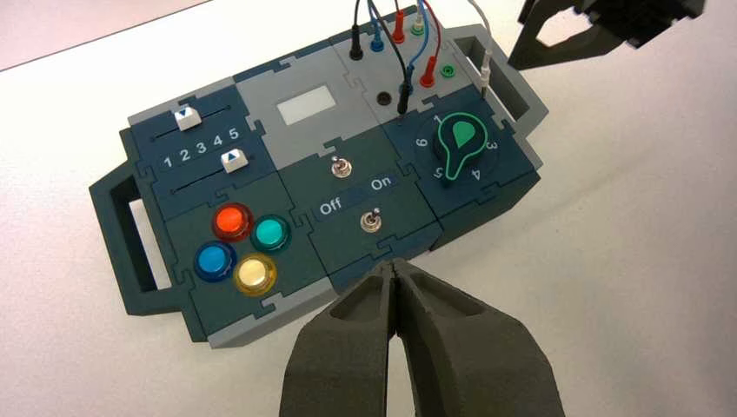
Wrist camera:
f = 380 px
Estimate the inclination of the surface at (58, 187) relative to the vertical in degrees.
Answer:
90
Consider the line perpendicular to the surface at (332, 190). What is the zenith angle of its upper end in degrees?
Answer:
0
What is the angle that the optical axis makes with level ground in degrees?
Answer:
71
